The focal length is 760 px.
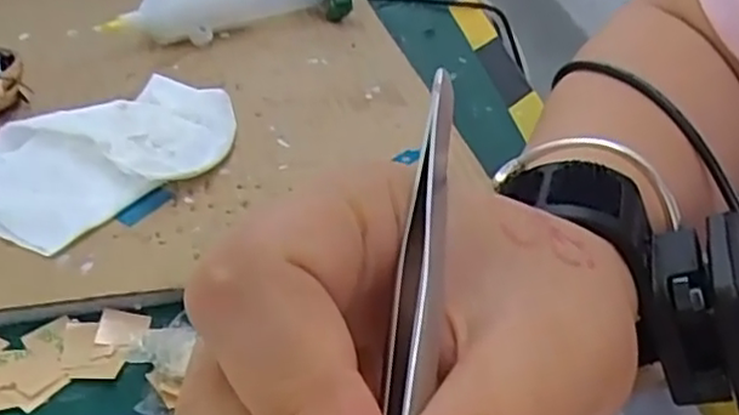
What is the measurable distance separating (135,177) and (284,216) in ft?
0.607

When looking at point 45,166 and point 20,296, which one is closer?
point 20,296

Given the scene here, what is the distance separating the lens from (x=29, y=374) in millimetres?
226

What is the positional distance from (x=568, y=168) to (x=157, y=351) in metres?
0.130

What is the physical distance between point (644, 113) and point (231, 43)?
240 millimetres

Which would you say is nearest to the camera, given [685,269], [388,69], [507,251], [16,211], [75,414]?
[507,251]

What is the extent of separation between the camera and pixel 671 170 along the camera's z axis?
25.7 centimetres

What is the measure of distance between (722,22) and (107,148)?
0.796 feet

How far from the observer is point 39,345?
0.237 metres

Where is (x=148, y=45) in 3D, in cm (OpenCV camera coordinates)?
(-11.8, -8.6, 40.3)

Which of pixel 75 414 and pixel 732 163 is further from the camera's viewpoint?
pixel 732 163

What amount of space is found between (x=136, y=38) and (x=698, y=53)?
274 millimetres

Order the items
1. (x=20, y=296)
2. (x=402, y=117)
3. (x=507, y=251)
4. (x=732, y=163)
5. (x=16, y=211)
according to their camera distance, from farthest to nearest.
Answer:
(x=402, y=117), (x=732, y=163), (x=16, y=211), (x=20, y=296), (x=507, y=251)

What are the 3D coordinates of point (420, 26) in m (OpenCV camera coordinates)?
(0.033, -0.119, 0.494)

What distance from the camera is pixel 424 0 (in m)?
0.508

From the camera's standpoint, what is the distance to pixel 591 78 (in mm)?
284

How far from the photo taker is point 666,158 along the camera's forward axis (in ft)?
0.848

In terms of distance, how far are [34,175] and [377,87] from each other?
0.167m

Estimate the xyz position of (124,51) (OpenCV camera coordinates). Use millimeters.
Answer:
(-127, -81, 393)

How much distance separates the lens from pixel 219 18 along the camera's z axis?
41.3cm

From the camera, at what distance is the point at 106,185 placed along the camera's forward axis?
0.286 m

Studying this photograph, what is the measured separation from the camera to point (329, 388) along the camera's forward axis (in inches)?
4.05

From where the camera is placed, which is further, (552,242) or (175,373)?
(175,373)
